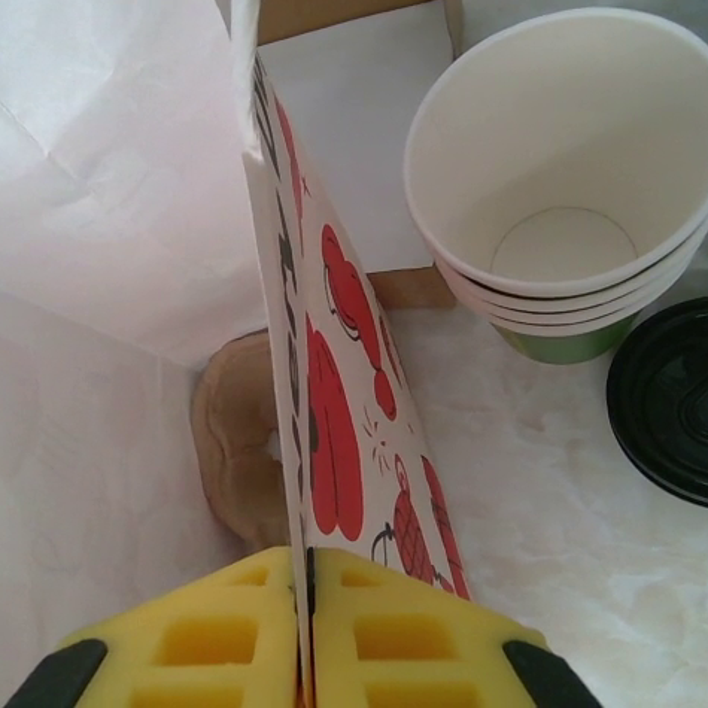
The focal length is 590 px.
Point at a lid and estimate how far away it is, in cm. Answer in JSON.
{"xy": [693, 388], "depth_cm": 25.5}
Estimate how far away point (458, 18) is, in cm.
35.2
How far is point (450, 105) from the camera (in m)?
0.20
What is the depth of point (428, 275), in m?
0.28
